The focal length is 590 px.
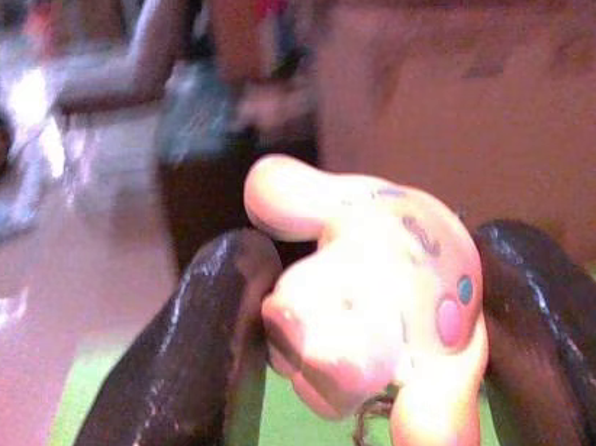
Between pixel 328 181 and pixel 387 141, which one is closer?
pixel 328 181

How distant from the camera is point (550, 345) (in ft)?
0.224

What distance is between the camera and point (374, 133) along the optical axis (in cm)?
50.7

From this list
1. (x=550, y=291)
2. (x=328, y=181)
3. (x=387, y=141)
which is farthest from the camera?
(x=387, y=141)

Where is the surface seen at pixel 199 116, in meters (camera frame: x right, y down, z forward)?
(-0.164, -0.179, 0.988)

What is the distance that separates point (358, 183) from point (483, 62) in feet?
1.410

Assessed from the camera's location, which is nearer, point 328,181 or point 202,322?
point 202,322

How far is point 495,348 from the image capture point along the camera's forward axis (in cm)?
8.2

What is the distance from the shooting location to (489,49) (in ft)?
1.573

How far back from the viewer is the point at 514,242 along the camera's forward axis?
0.084m

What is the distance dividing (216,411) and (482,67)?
0.476 meters

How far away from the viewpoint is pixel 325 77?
0.685m

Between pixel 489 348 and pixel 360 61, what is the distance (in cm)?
47.2

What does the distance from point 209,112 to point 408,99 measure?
572 mm

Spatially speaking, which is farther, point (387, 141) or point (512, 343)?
point (387, 141)

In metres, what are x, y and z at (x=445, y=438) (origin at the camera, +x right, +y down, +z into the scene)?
(0.019, 0.028, 0.078)

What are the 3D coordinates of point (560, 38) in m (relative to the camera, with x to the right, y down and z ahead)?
(0.221, -0.156, 0.480)

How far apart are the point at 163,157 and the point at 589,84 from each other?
587 mm

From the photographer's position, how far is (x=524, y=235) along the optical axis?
0.282 feet

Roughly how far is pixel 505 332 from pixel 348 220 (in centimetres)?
2.8

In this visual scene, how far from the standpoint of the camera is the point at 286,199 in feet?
0.328

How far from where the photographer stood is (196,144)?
0.890 meters

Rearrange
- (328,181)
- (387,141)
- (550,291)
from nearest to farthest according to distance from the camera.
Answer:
(550,291) < (328,181) < (387,141)
